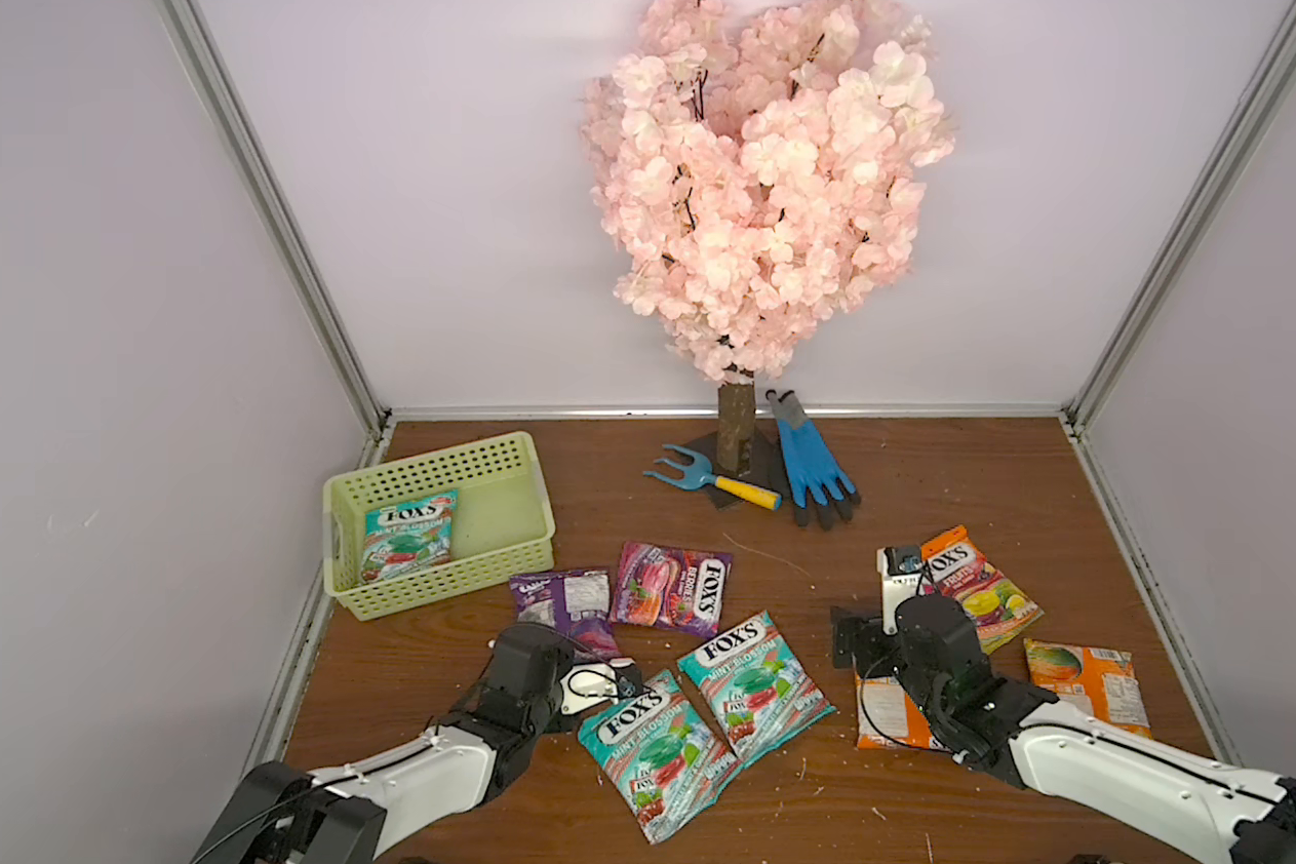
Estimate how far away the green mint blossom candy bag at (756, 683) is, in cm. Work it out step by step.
Edges: (727, 631), (786, 735)
Real span ~ 14.5 cm
Apparent span = sqrt((786 - 727)**2 + (735 - 631)**2) = 120 px
Focal length ~ 740 px
Distance = focal length * real span / apparent span = 740 * 14.5 / 120 = 89.4 cm
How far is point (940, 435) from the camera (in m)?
1.213
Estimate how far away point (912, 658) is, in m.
0.677
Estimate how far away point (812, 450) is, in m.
1.168
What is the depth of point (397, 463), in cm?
108.2
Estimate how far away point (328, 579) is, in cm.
94.9
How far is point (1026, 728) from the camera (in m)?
0.602
